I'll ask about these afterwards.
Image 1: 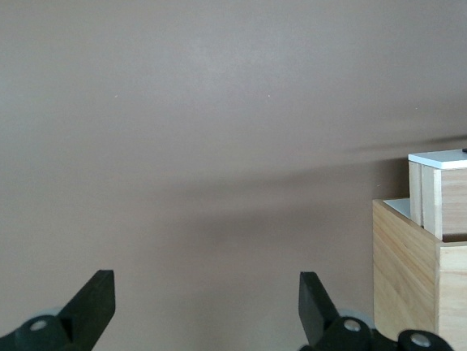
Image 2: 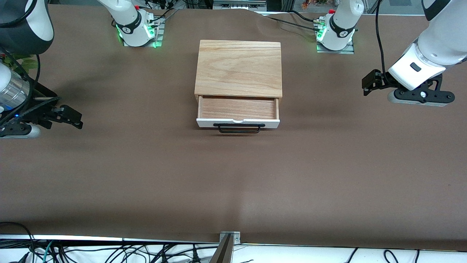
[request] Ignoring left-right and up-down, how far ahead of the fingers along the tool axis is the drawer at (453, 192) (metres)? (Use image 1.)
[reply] 0.225 m
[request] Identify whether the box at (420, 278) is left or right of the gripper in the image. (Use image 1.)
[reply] right
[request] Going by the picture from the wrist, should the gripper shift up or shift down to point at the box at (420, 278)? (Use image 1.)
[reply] down
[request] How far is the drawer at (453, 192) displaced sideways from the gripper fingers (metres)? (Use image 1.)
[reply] right by 0.291 m
